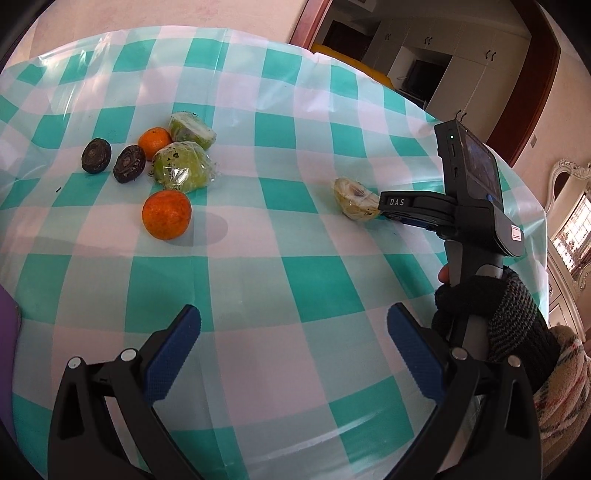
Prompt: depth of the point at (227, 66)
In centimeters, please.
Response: Estimated at 23.5 cm.

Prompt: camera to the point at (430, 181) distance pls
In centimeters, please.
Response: About 29.4 cm from the camera.

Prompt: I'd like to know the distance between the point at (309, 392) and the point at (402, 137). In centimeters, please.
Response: About 40.2 cm apart.

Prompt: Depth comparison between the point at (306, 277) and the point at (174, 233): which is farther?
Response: It would be the point at (306, 277).

